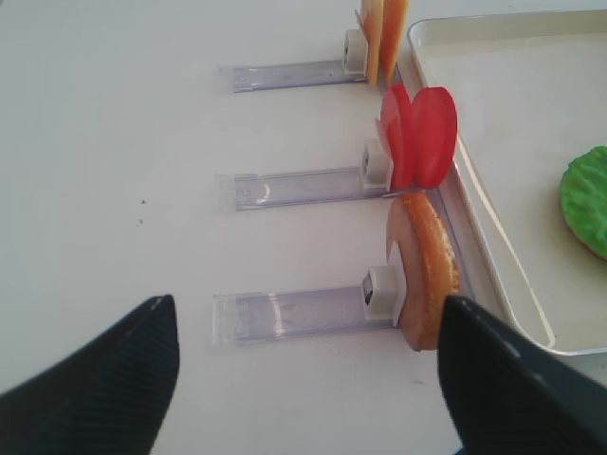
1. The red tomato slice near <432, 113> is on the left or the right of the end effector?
right
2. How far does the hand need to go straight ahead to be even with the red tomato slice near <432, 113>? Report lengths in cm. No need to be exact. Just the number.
24
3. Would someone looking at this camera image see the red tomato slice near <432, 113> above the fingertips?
yes
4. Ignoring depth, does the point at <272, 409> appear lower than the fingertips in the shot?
yes
